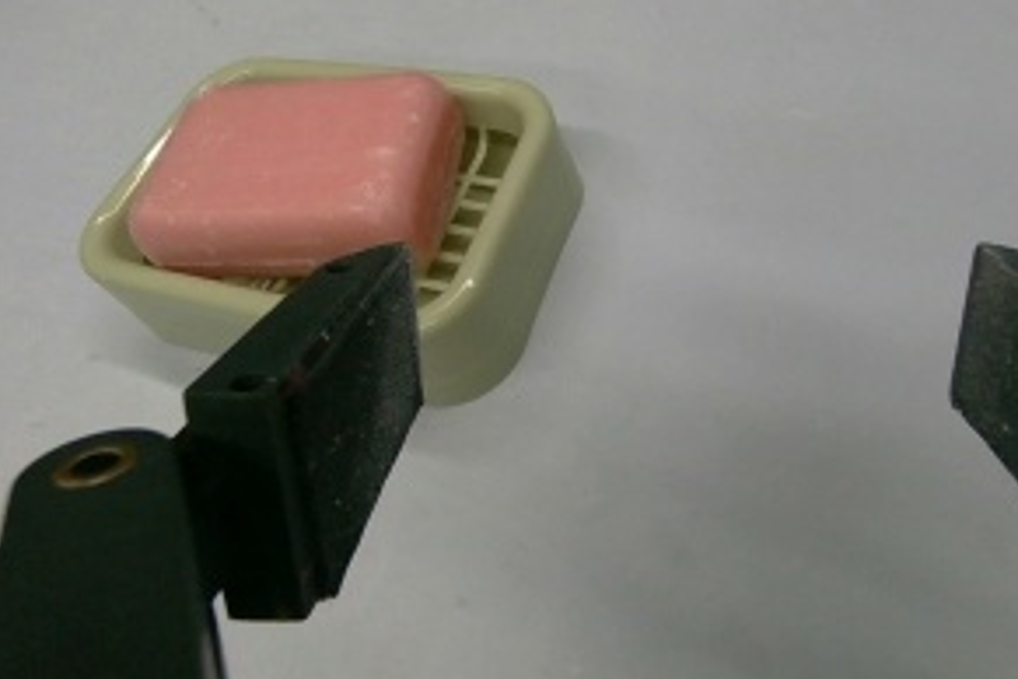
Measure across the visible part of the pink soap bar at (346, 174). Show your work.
Actual size ≈ 7.8 cm
Opposite edges: (142, 186), (457, 169)
Size in pixels = √((457 - 142)² + (186 - 169)²) = 315 px
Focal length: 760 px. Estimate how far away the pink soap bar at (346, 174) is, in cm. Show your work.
Distance = focal length × actual size / size in pixels = 760 × 7.8 / 315 = 18.8 cm
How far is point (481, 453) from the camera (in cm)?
18.7
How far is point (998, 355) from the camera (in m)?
0.092
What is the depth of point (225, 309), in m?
0.185
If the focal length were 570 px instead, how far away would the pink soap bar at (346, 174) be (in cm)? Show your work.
Distance = focal length × actual size / size in pixels = 570 × 7.8 / 315 = 14.1 cm
